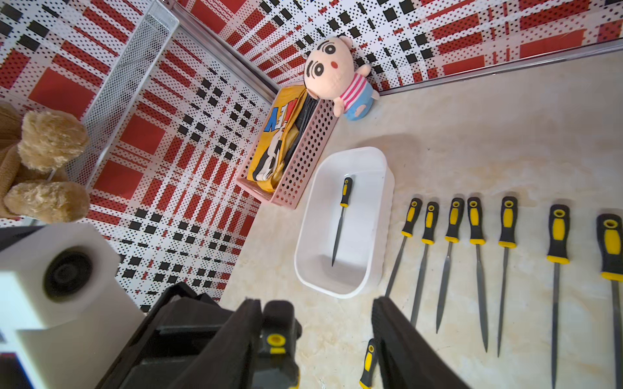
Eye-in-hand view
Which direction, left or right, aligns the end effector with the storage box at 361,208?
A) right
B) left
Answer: A
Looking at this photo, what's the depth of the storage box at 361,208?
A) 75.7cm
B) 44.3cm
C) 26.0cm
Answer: B
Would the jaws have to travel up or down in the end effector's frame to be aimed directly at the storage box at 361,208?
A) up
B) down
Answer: B
